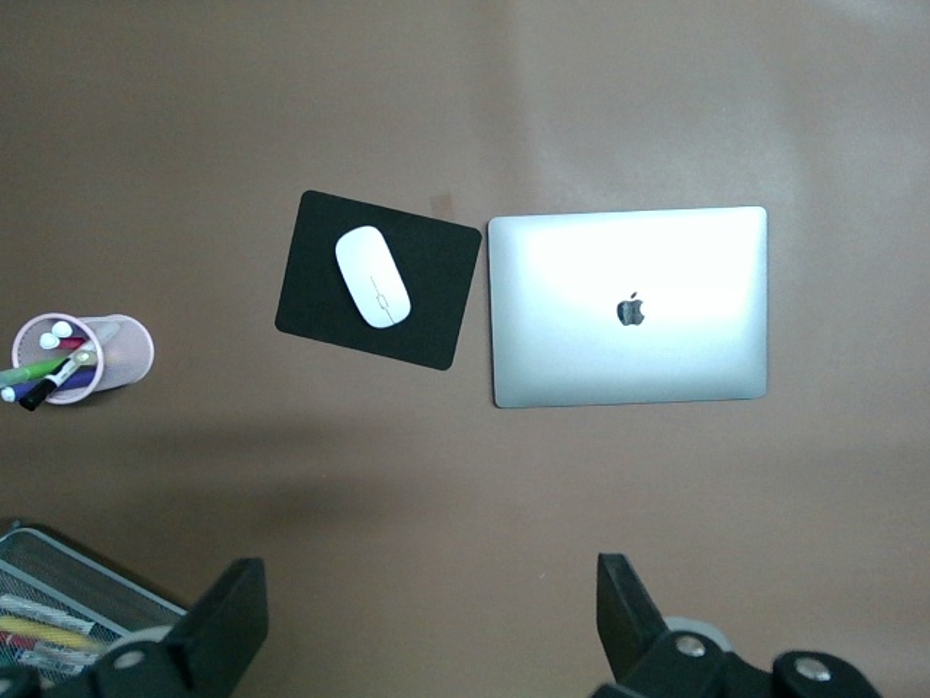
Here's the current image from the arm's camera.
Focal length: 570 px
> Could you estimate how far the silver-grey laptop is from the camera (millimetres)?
Roughly 618 mm.
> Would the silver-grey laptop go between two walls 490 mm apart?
Yes.
